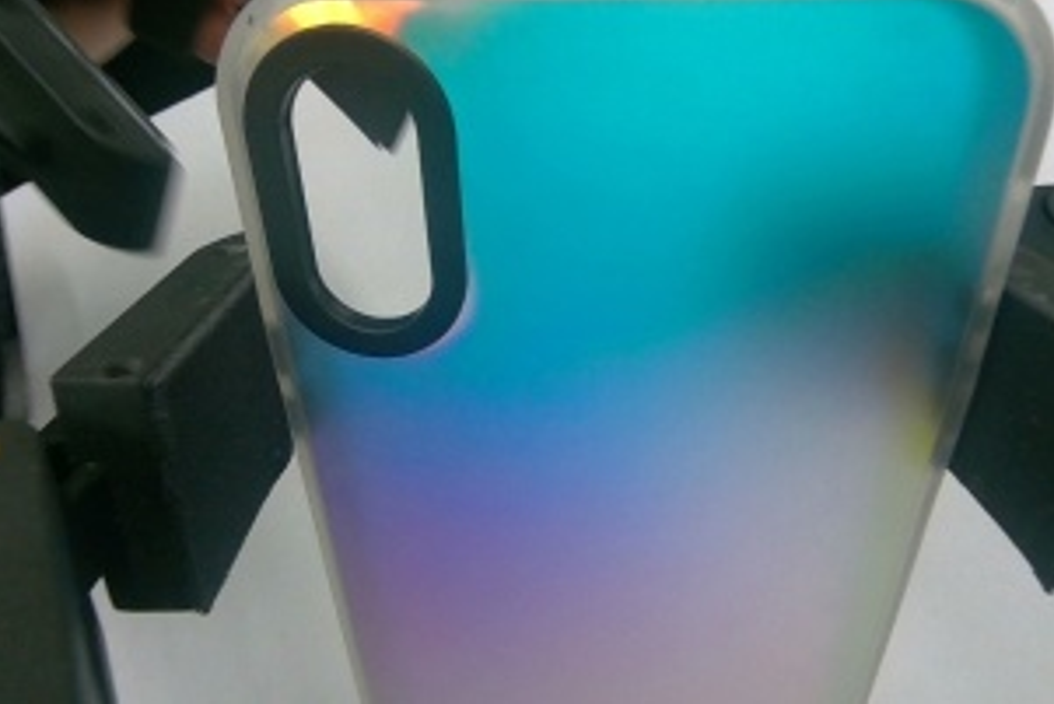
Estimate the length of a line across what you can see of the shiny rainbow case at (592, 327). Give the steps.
True size ≈ 7.2 cm
Edges: (267, 327), (989, 327)
Size in the image = 989 - 267 = 722 px
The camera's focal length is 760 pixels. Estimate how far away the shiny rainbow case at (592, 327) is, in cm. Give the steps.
Distance from the camera = focal length · true size / size in the image = 760 · 7.2 / 722 = 7.6 cm
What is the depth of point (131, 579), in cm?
7.1
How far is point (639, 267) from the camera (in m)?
0.07
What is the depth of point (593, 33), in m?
0.06
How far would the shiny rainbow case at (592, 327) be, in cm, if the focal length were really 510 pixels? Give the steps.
Distance from the camera = focal length · true size / size in the image = 510 · 7.2 / 722 = 5.1 cm
